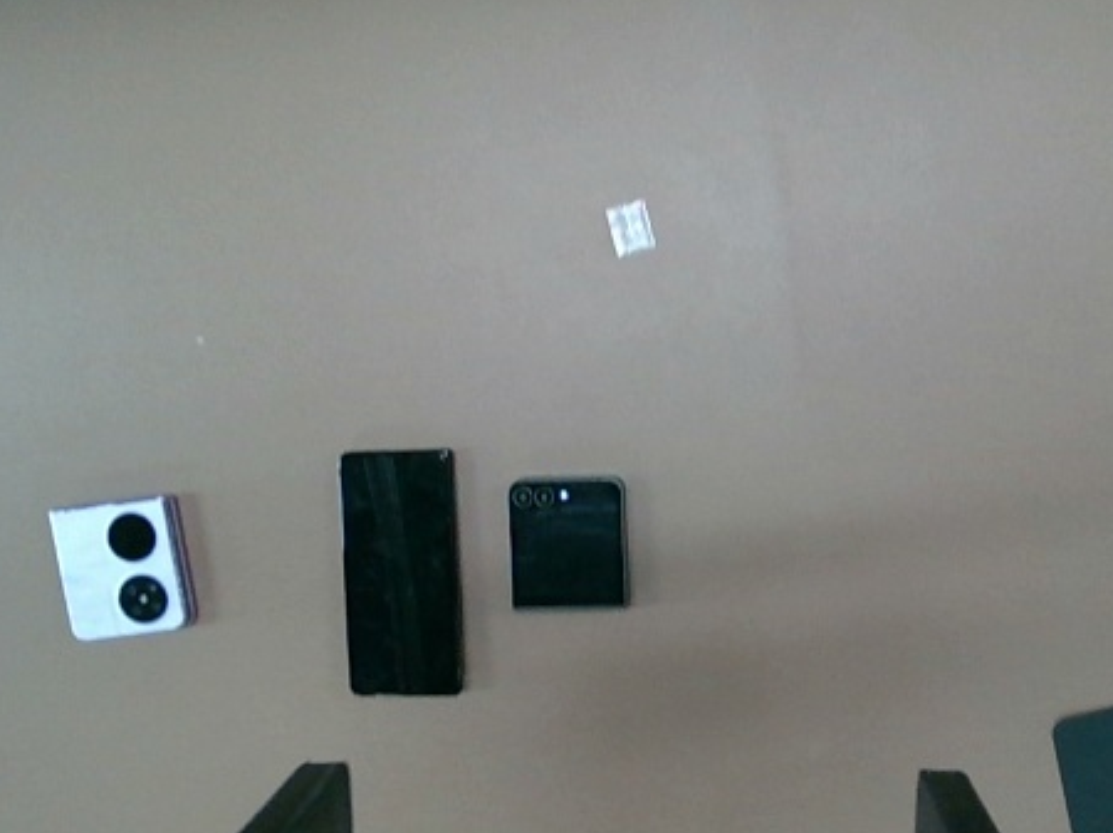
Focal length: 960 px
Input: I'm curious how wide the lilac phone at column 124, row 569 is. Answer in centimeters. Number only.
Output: 8.1
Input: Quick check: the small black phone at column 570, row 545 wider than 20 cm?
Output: no
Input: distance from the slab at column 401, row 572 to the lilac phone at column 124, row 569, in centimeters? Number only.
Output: 17.8
